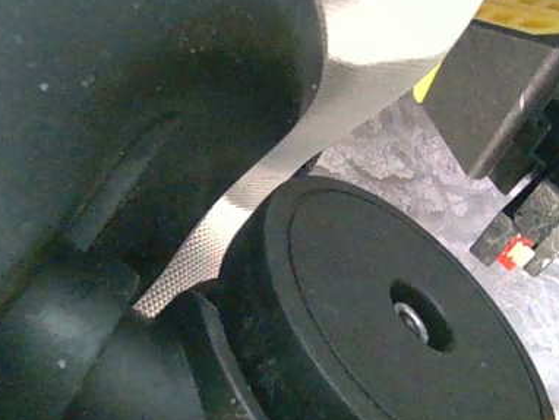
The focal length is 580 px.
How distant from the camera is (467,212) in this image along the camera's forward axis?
32.4cm

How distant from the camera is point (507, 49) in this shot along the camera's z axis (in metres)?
0.172

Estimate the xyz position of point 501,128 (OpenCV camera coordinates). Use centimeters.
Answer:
(7.3, -2.7, 18.3)

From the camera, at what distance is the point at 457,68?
18.9 centimetres

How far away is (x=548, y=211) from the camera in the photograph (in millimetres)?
158

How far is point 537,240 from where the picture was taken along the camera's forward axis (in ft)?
0.544

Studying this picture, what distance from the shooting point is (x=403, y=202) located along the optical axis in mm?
309

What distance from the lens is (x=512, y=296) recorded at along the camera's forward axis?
1.074 ft

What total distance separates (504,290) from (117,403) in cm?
30.2

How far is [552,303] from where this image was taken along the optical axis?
0.338 meters

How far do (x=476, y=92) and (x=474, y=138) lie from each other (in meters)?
0.016

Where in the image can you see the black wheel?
(394, 356)

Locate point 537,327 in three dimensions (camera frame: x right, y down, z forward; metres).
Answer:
(0.156, 0.071, 0.331)
